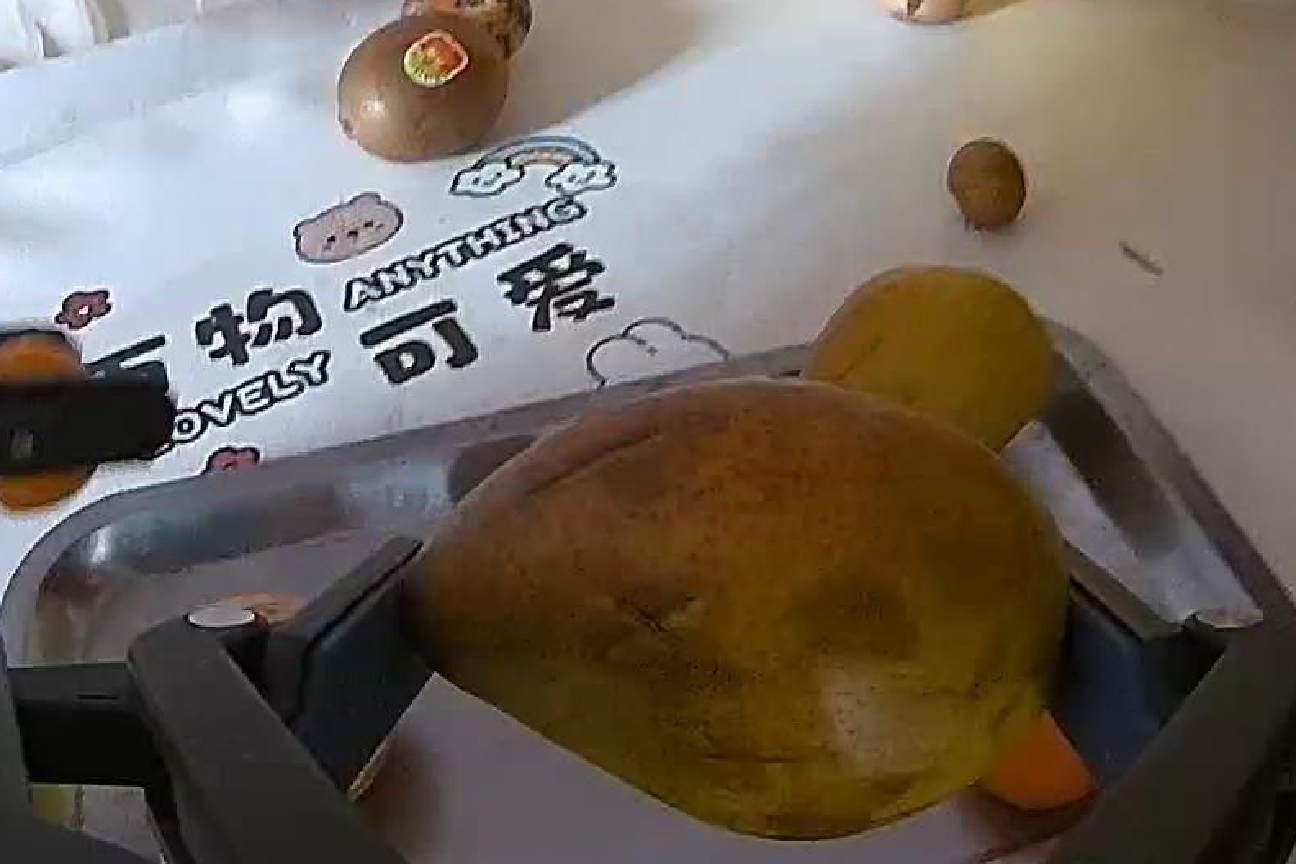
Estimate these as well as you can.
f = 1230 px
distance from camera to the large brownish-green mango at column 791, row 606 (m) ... 0.102
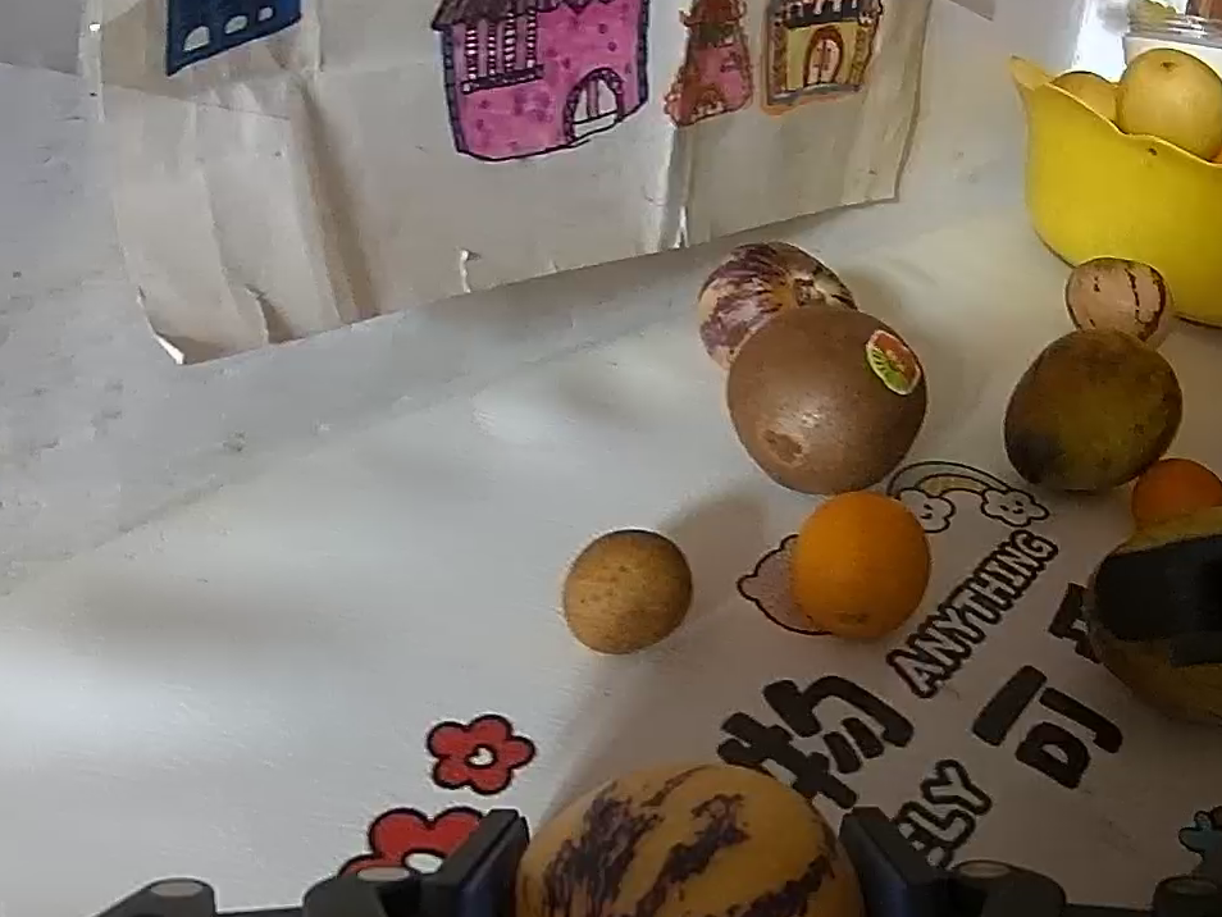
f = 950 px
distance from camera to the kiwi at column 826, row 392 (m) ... 0.246
